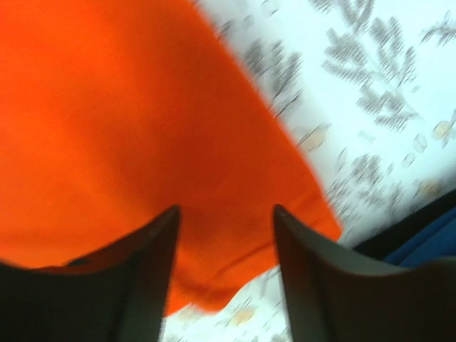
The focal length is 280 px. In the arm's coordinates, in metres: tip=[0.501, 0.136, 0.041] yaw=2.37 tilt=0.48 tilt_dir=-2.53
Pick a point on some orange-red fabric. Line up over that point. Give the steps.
Orange-red fabric: pixel (132, 117)
Spot straight below the gripper: (224, 201)
Error right in the picture ~ -0.044 m
Error up in the picture ~ 0.048 m
Picture right, in the arm's axes = (cos(yaw), sin(yaw)) = (cos(2.37), sin(2.37)) = (-0.717, 0.697)
Picture up, in the arm's axes = (-sin(yaw), cos(yaw)) = (-0.697, -0.717)
Move = error right * picture right + error up * picture up = -0.044 * (-0.717, 0.697) + 0.048 * (-0.697, -0.717) = (-0.002, -0.065) m
Target = tip + move = (0.501, 0.136) + (-0.002, -0.065) = (0.499, 0.071) m
Length of the move = sqrt((-0.002)**2 + (-0.065)**2) = 0.065 m
Lined up before the move (within 0.02 m)? 0.065 >= 0.02, so no
